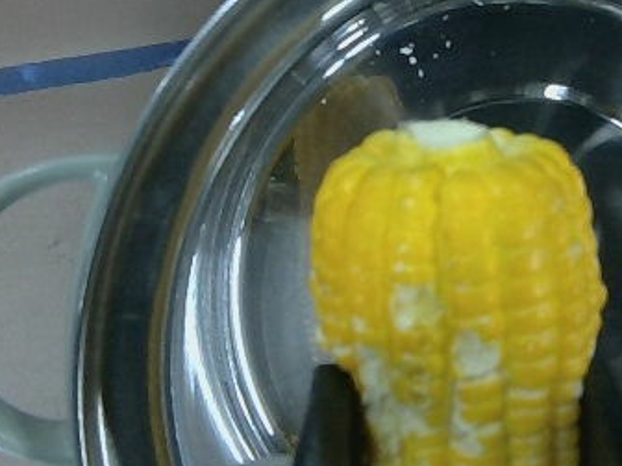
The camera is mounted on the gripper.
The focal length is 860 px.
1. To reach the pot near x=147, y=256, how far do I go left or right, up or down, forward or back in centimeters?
I'd say 7 centimeters to the left, 2 centimeters up and 3 centimeters forward.
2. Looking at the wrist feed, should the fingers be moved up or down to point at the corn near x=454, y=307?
Go up to aim at the corn near x=454, y=307.
